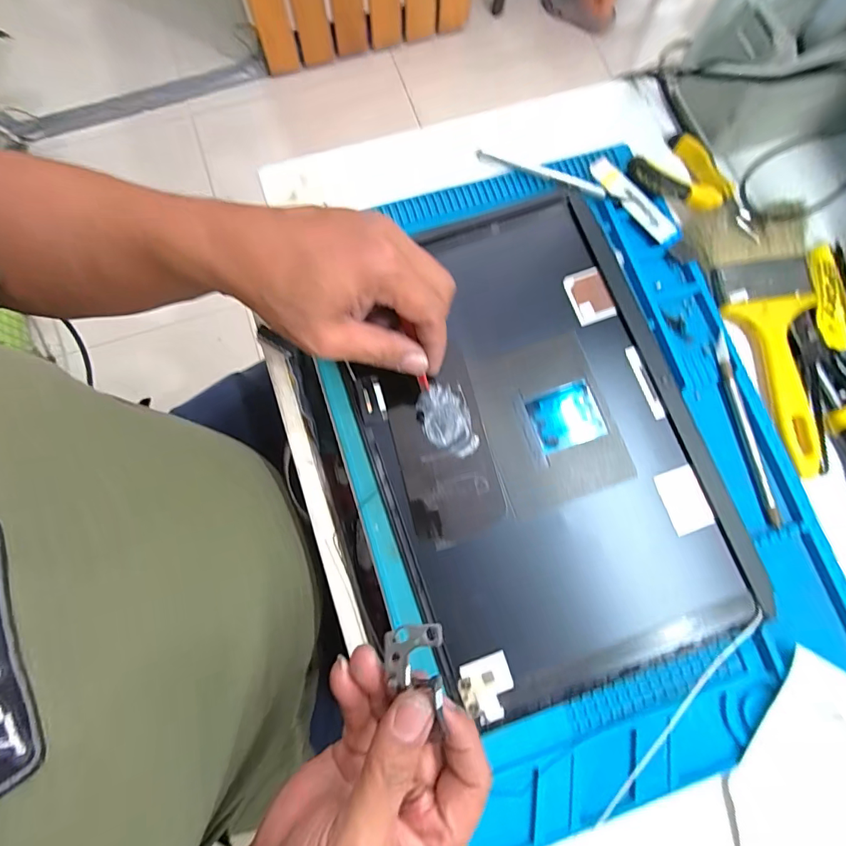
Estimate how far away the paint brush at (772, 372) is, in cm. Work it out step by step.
Opposite edges: (780, 294), (802, 479)
True size parallel to the image plane ≈ 14.6 cm
Apparent size = √((802 − 780)² + (479 − 294)²) = 186 px
Focal length ≈ 450 px
Depth = focal length × true size ÷ apparent size = 450 × 14.6 ÷ 186 = 35.3 cm
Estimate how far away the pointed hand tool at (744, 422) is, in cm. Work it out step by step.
Opposite edges: (717, 340), (775, 529)
True size parallel to the image plane ≈ 15.5 cm
Apparent size = √((775 − 717)² + (529 − 340)²) = 198 px
Depth = focal length × true size ÷ apparent size = 450 × 15.5 ÷ 198 = 35.2 cm
